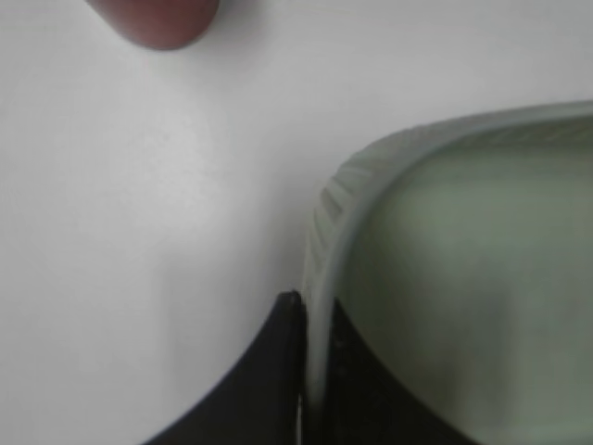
[request] Is the surface at x=183, y=97 more in the foreground than the surface at x=344, y=418?
[reply] Nope.
[request] Is the surface at x=285, y=329 more in the foreground than the surface at x=91, y=386?
[reply] Yep.
[request] need distance the surface at x=226, y=148 to the surface at x=91, y=386
[reply] About 12.7 centimetres.
